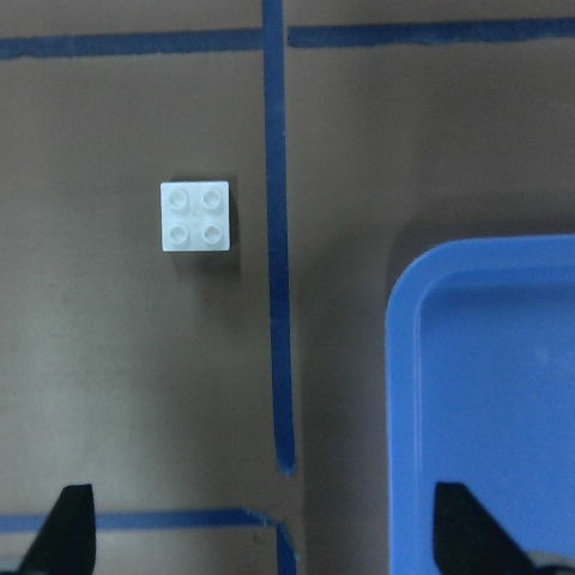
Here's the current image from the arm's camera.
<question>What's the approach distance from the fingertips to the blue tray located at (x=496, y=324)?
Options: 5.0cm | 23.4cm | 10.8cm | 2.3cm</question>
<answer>10.8cm</answer>
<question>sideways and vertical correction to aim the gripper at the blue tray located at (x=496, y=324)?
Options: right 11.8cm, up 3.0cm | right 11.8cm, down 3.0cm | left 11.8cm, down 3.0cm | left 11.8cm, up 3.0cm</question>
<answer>right 11.8cm, up 3.0cm</answer>
